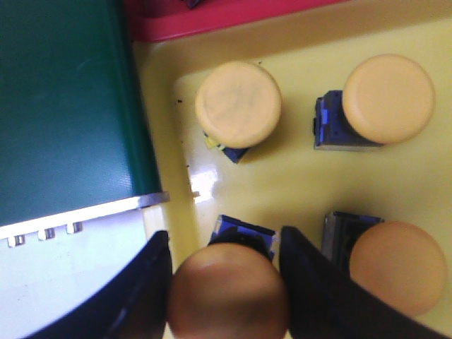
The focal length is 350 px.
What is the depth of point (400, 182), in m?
0.218
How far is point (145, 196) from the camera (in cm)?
15.6
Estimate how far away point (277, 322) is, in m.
0.091
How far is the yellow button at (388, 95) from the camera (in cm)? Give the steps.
Actual size ≈ 3.8 cm
Edge pixels: (388, 54), (388, 143)
Apparent size = 143 - 54 = 89 px
Distance from the camera = focal length · actual size / apparent size = 350 · 3.8 / 89 = 14.9 cm
